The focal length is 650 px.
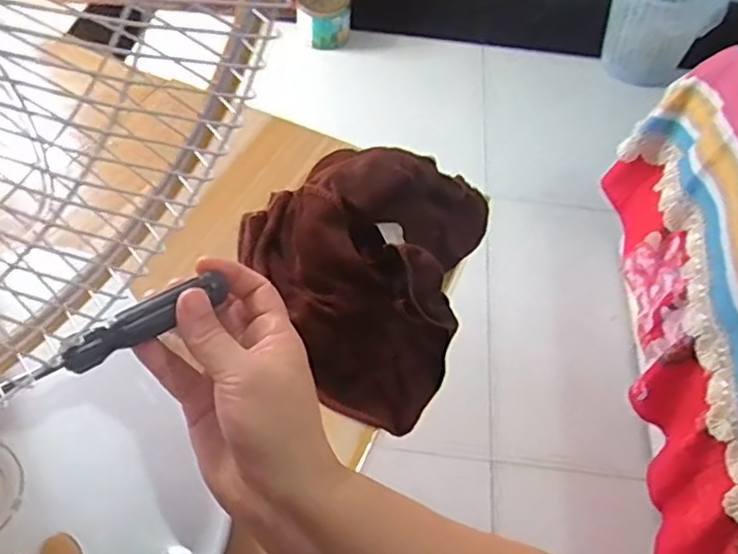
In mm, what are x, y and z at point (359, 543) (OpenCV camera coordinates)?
(-5, 126, 309)

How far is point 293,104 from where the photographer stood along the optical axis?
184.5cm

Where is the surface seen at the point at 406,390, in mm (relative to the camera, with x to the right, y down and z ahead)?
(26, 80, 460)

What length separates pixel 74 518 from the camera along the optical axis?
33.7 centimetres

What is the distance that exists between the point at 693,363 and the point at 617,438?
22.1 centimetres

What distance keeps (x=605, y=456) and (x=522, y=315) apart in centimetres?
39.2

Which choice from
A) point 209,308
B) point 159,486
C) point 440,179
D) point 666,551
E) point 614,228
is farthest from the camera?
point 614,228

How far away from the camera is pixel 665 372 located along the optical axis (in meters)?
0.903

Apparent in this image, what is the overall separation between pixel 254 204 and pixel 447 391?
22.66 inches

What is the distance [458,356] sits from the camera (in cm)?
106.2

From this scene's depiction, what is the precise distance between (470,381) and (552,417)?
141mm

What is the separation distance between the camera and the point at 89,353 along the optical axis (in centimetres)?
30.2

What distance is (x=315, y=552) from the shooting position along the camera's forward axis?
0.308 meters

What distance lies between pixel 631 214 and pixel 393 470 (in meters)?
0.608

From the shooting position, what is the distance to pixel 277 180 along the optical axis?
1.912ft

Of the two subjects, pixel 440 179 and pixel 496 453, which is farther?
pixel 496 453

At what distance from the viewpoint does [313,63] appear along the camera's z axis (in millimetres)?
1745

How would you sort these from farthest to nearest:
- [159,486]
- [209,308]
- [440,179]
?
1. [440,179]
2. [159,486]
3. [209,308]

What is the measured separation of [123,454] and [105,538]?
44mm

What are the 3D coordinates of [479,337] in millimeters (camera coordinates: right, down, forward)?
(184, 102, 1081)

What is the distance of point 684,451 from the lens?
0.822 m

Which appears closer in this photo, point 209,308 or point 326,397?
point 209,308

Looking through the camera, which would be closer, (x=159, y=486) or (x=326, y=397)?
(x=159, y=486)
